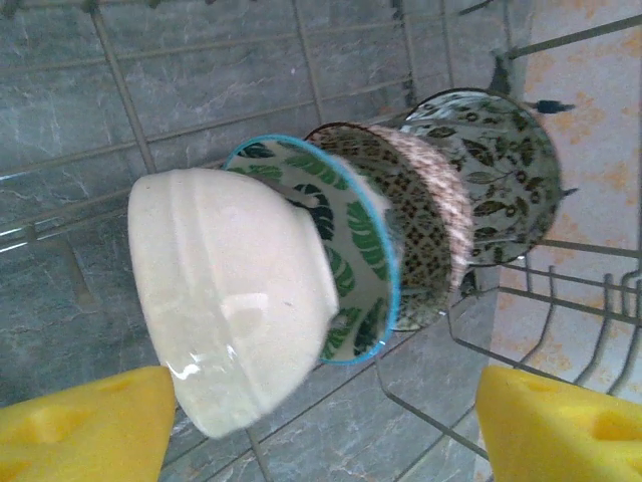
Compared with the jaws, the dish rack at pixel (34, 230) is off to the left.
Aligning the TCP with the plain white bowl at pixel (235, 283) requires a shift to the left.
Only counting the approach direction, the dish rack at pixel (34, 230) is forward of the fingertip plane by 113 millimetres.
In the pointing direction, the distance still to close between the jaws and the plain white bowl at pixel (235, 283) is 40 millimetres.
